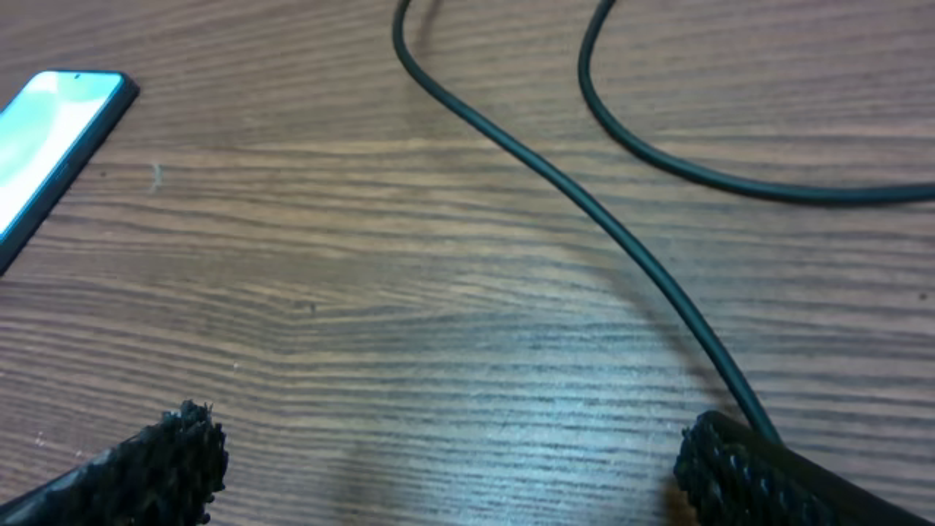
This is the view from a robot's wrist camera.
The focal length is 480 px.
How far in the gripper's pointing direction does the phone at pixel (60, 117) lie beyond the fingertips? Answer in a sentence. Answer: Along the tool axis, the phone at pixel (60, 117) sits beyond the tool tip by 177 millimetres.
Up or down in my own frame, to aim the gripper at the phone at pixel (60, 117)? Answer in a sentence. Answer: For pointing at the phone at pixel (60, 117), the required vertical shift in the gripper's frame is up.
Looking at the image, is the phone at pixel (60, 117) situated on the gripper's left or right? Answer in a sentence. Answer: With the gripper as reference, the phone at pixel (60, 117) sits to the left.
